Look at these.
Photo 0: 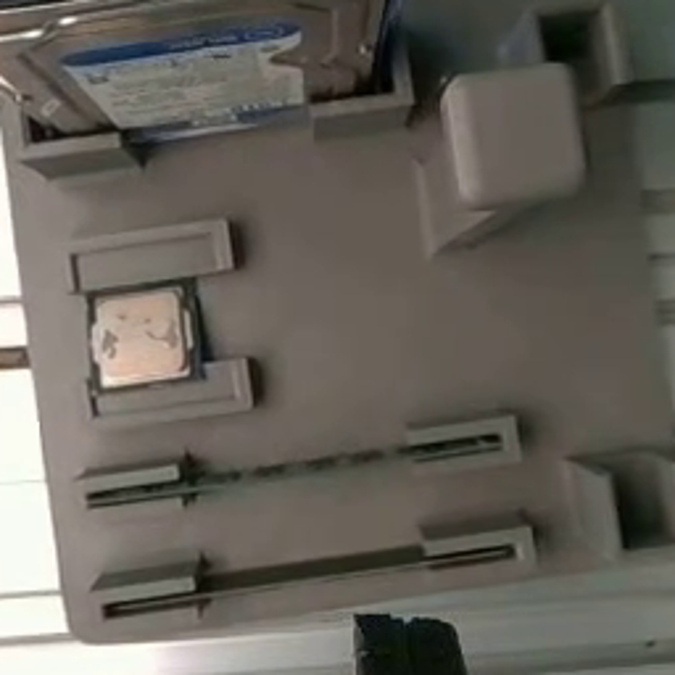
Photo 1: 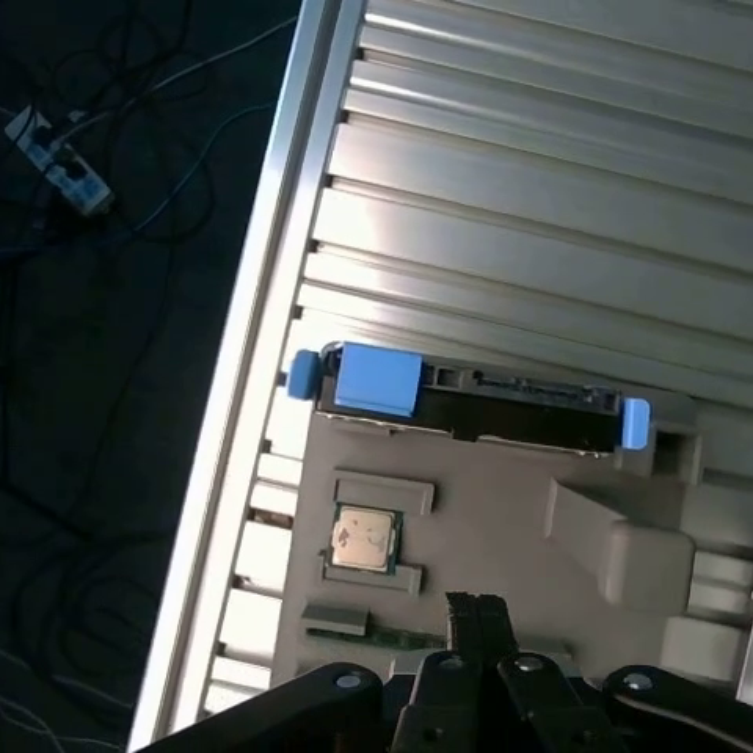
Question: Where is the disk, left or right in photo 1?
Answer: Right

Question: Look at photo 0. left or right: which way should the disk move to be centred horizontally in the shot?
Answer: Right

